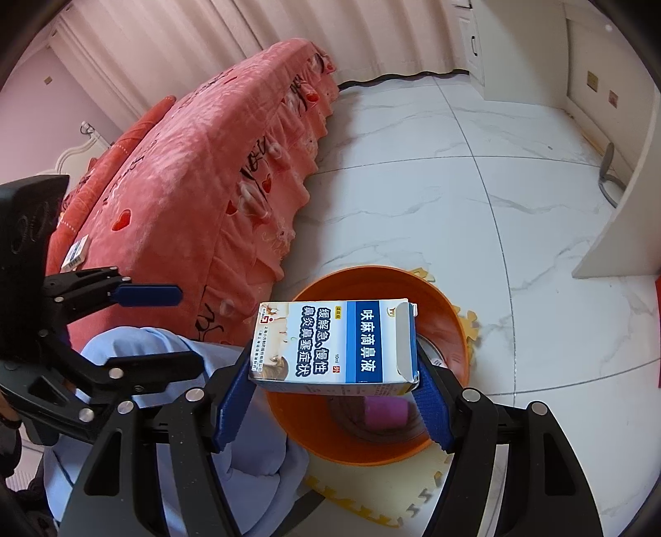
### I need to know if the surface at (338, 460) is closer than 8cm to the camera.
nope

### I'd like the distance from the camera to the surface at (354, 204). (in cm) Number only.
83.9

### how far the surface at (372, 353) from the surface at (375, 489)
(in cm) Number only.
52.8

